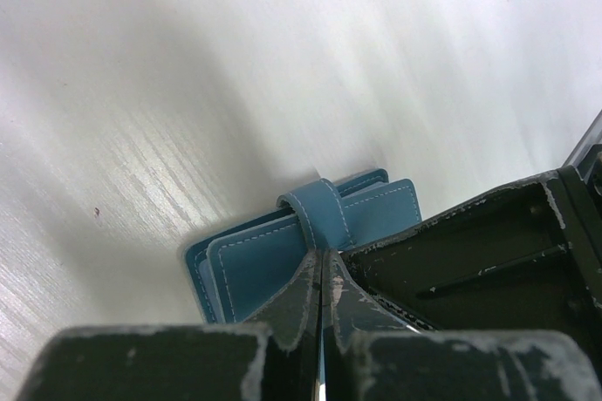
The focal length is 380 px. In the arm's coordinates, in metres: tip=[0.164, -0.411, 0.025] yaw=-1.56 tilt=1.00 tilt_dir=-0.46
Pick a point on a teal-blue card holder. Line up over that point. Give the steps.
Teal-blue card holder: pixel (252, 261)
Where the gripper would land: (296, 251)
Gap right in the picture: about -0.028 m
Gap up in the picture: about 0.001 m
Picture right, in the arm's axes = (cos(yaw), sin(yaw)) = (cos(-1.56), sin(-1.56)) = (0.011, -1.000)
Picture up, in the arm's axes = (-sin(yaw), cos(yaw)) = (1.000, 0.011)
Move = gap right * picture right + gap up * picture up = -0.028 * (0.011, -1.000) + 0.001 * (1.000, 0.011) = (0.001, 0.028) m
Goal = tip + move = (0.164, -0.411) + (0.001, 0.028) = (0.165, -0.383) m
Distance to move = sqrt(0.001^2 + 0.028^2) = 0.028 m
Lined up before the move (within 0.02 m)? 0.028 >= 0.02, so no
